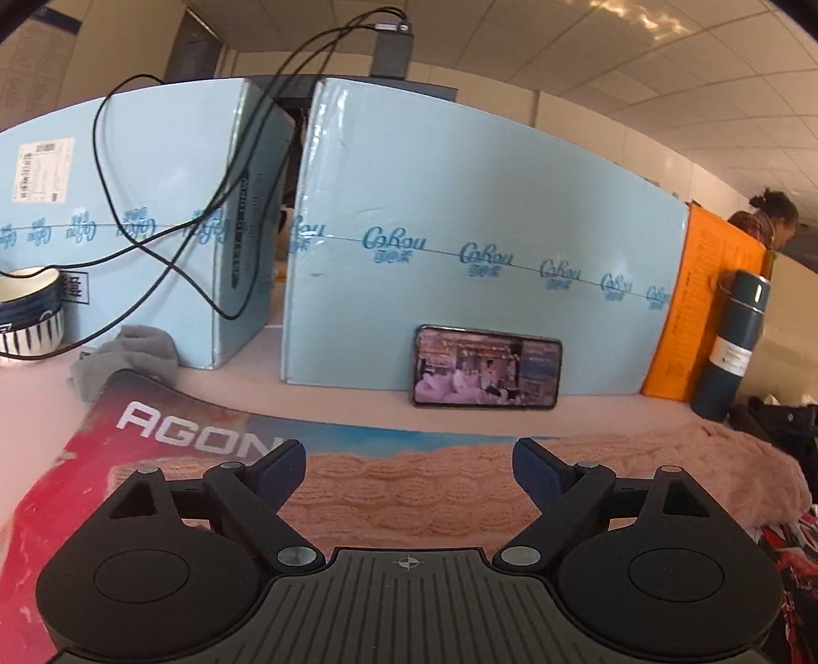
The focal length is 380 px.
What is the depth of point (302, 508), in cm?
19.1
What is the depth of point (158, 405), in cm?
24.7
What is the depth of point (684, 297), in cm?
43.8
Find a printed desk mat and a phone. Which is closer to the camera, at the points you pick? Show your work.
Printed desk mat: pixel (169, 424), depth ≈ 23.9 cm
Phone: pixel (486, 366), depth ≈ 36.6 cm
Comparison: 23.9 < 36.6
Answer: printed desk mat
